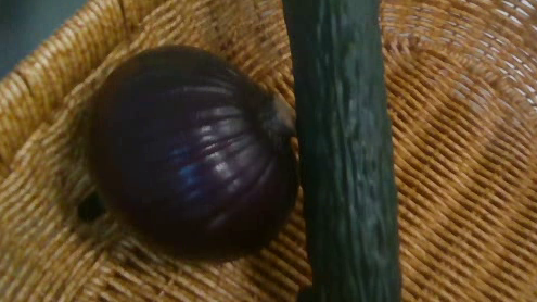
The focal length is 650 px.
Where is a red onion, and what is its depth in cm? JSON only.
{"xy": [190, 152], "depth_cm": 21.9}
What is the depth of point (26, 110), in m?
0.226
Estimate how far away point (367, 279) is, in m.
0.219
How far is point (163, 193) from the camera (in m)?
0.219
